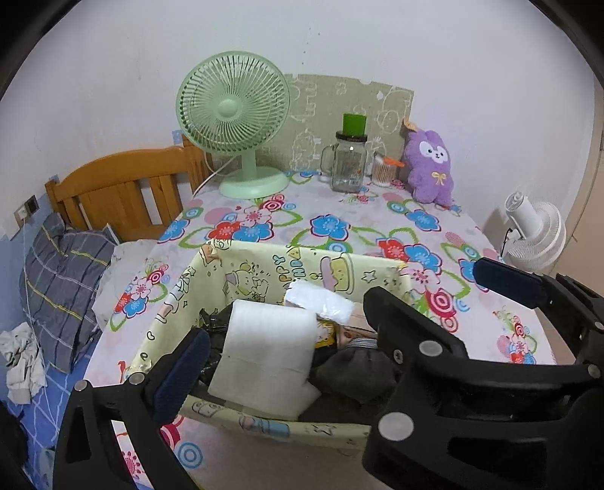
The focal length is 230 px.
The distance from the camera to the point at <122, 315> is 25 cm.
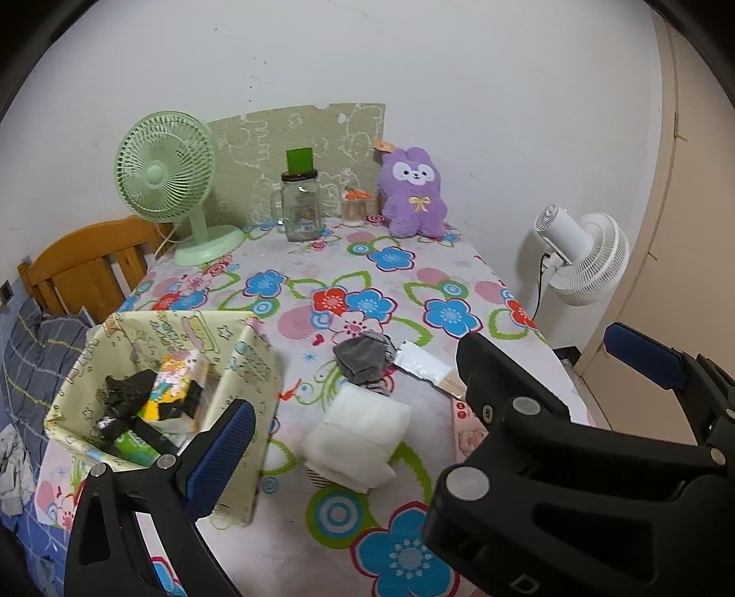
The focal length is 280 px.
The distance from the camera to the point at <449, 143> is 57 cm.
